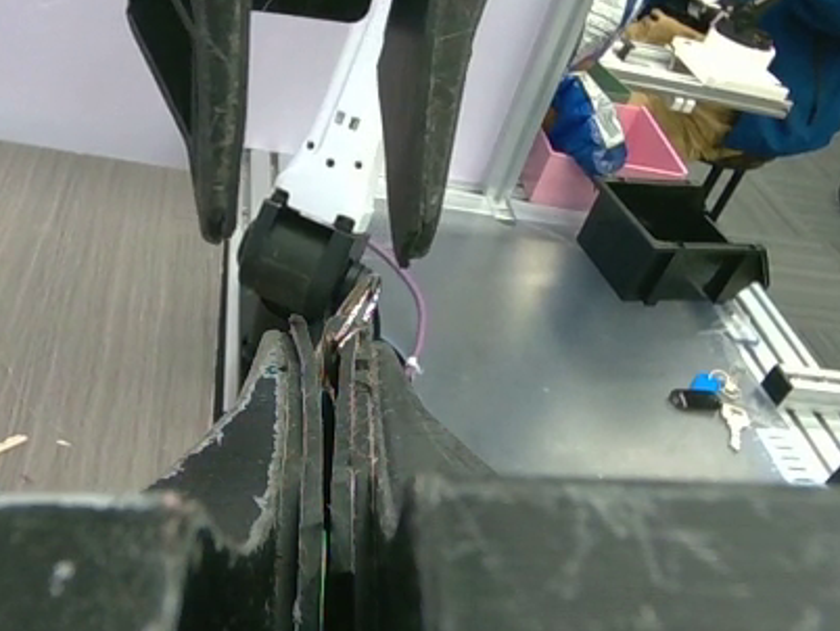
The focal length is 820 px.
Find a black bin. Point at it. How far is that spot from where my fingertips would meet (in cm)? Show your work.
Where the fingertips would meet: at (332, 353), depth: about 14.9 cm
Black bin: at (638, 258), depth: about 79.7 cm
Forward = object depth - fingertip depth = 79.7 - 14.9 = 64.8 cm
Right of the fingertips: about 28.3 cm
Down from the fingertips: about -1.3 cm
Total distance = sqrt(forward^2 + right^2 + down^2) = sqrt(64.8^2 + 28.3^2 + (-1.3)^2) = 70.7 cm
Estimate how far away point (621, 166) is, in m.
0.91
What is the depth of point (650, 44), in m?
1.46
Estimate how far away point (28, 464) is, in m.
0.52
